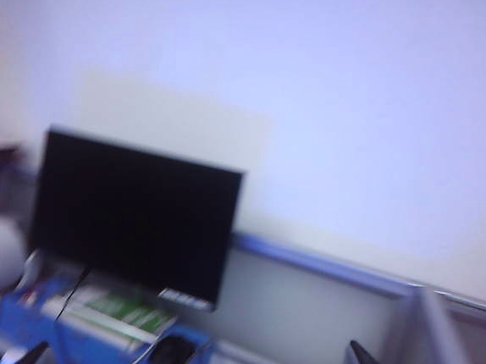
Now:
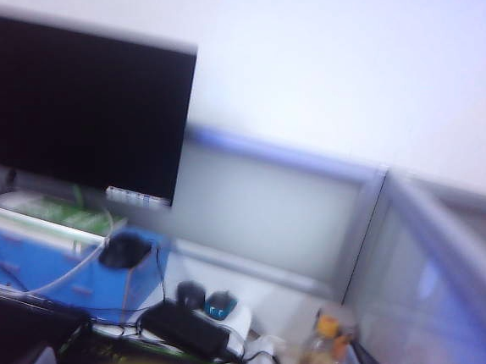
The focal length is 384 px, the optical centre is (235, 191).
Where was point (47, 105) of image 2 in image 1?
[119, 218]
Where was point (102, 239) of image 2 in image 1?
[154, 340]
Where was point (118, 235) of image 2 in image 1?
[167, 336]
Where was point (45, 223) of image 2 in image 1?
[108, 319]
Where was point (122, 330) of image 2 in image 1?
out of view
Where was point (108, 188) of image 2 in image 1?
[165, 288]
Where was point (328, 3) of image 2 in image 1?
[356, 136]
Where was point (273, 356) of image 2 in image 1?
out of view
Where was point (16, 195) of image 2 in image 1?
[89, 289]
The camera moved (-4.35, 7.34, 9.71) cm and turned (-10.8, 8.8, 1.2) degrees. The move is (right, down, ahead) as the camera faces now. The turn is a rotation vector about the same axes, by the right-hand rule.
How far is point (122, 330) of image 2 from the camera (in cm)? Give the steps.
Match in image 1: out of view, so can't triangulate
Depth by eye: about 70.7 cm
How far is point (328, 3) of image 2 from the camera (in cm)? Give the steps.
Match in image 1: (356, 136)
Lens distortion: small
Corrected for the turn = (356, 136) rotated by (10.8, -8.8, -1.2) degrees = (296, 60)
Disparity in y = 60 - 3 = 57 px
Pixels from centre = 60 - 191 = -131 px
Depth = (focal length * move down - pixels from centre * move ahead) / disparity = (384 * 7.34 - (-131) * 9.71) / 57 = (2818.56 - (-1272.01)) / 57 = 4090.57 / 57 = 71.8 cm
